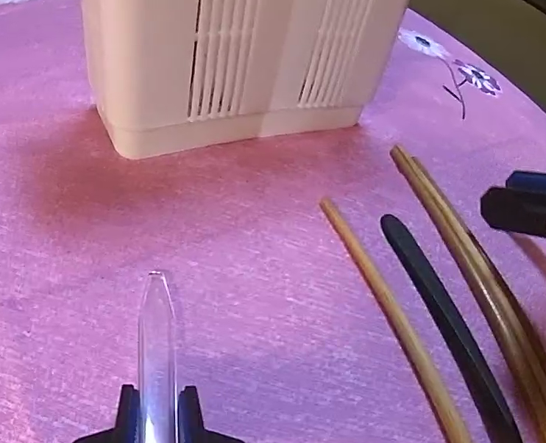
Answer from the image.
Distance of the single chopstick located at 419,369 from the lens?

The single chopstick located at 419,369 is at a depth of 14.9 cm.

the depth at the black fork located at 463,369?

Along the camera's viewing axis, the black fork located at 463,369 is 15.4 cm out.

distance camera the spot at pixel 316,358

In this image, the depth of the spot at pixel 316,358 is roughly 14.2 cm.

